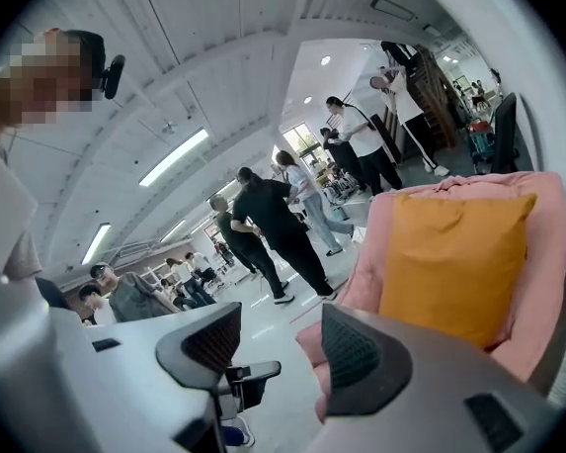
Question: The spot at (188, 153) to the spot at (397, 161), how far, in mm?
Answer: 4439 mm.

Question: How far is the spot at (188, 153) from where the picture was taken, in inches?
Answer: 95.2 in.

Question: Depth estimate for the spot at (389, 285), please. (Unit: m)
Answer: 0.393 m.

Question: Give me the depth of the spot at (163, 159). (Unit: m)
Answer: 1.578 m.

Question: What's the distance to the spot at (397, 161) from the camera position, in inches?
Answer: 110.2 in.

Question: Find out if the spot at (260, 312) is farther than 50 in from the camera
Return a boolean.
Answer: True

